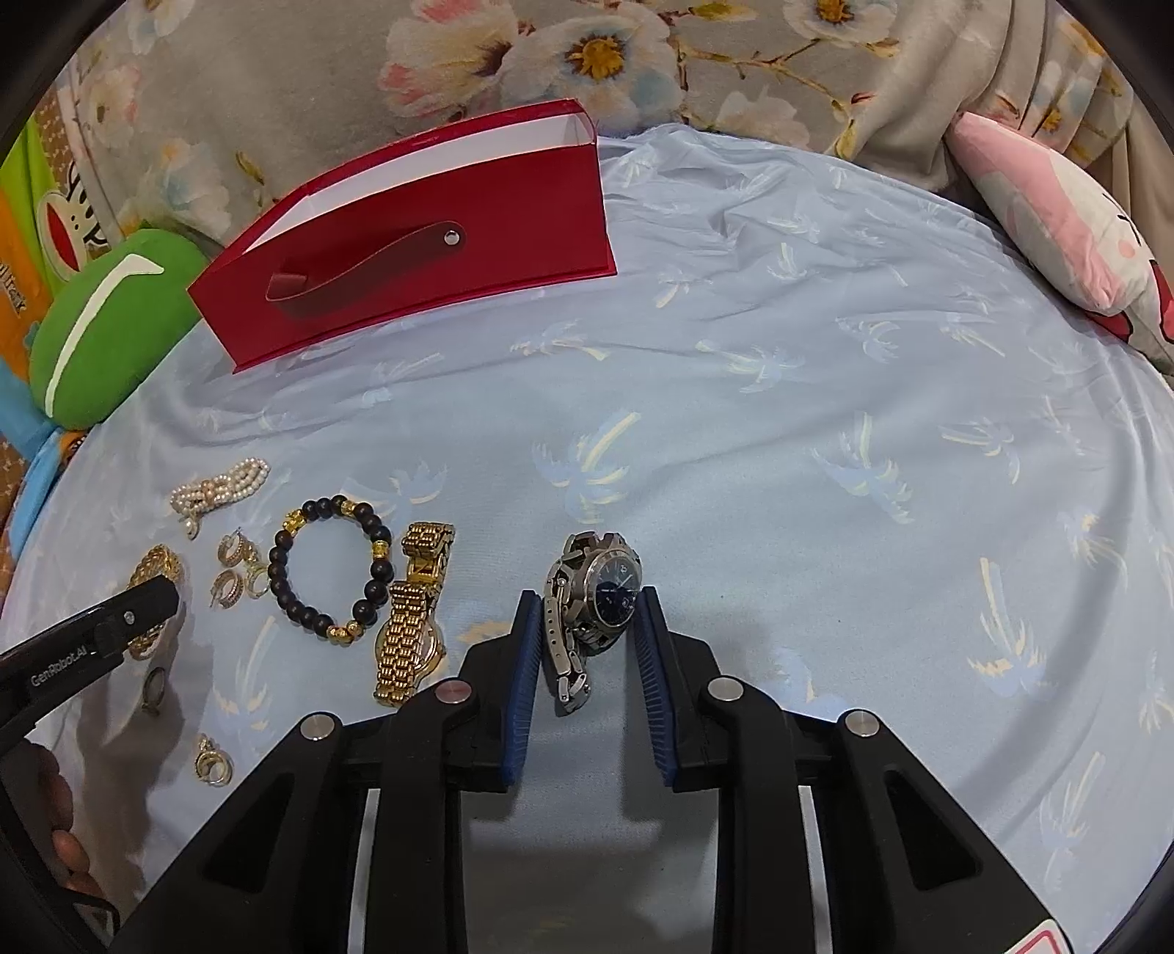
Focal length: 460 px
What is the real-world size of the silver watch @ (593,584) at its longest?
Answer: 3.9 centimeters
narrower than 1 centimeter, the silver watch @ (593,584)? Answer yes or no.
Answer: No
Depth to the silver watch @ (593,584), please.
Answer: 11.1 centimeters
